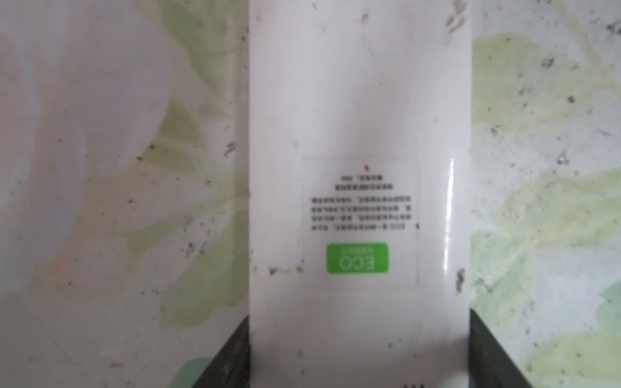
The spot at (x=61, y=208) farther than the spot at (x=264, y=265) by?
25 millimetres
Checking: how far is the spot at (x=61, y=208) from the spot at (x=180, y=94)?
48 millimetres
Judging from the image, how far is the spot at (x=613, y=232) from the spot at (x=264, y=265)?
99 millimetres
